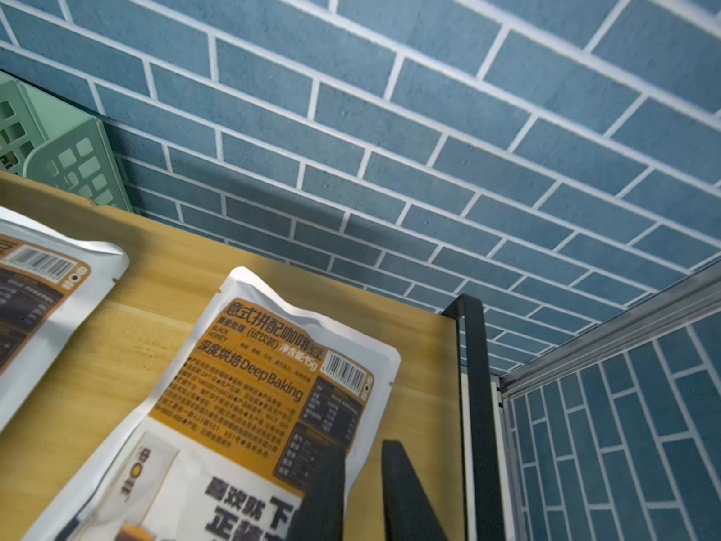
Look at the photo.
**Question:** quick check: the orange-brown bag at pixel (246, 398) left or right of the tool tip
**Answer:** Left, no doubt.

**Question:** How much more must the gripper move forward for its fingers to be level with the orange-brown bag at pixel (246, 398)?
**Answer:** It's 2.6 centimetres.

